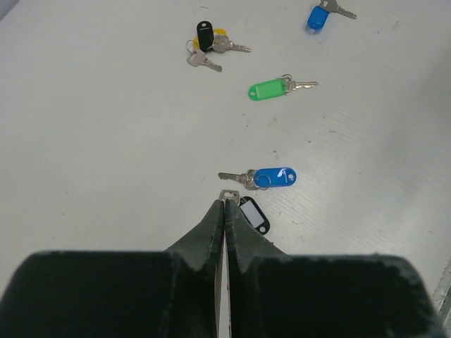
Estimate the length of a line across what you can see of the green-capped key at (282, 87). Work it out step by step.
Actual span: about 2.3 cm
Edge pixels: (279, 77), (284, 94)
Span in the image = sqrt((284 - 279)^2 + (94 - 77)^2) = 18 px
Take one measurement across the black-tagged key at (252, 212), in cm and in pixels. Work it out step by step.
Actual span: about 4.8 cm
Edge pixels: (242, 197), (266, 233)
Span in the image = sqrt((266 - 242)^2 + (233 - 197)^2) = 43 px
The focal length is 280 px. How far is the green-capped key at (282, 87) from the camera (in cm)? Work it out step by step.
Depth = focal length * actual span / span in the image = 280 * 2.3 / 18 = 35.8 cm
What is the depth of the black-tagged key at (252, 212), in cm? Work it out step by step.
Depth = focal length * actual span / span in the image = 280 * 4.8 / 43 = 31.3 cm
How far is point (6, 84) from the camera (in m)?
0.407
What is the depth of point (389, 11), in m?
0.366
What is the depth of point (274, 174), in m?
0.321
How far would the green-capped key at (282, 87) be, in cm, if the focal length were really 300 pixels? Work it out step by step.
Depth = focal length * actual span / span in the image = 300 * 2.3 / 18 = 38.3 cm
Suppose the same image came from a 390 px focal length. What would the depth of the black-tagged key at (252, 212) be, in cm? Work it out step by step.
Depth = focal length * actual span / span in the image = 390 * 4.8 / 43 = 43.5 cm
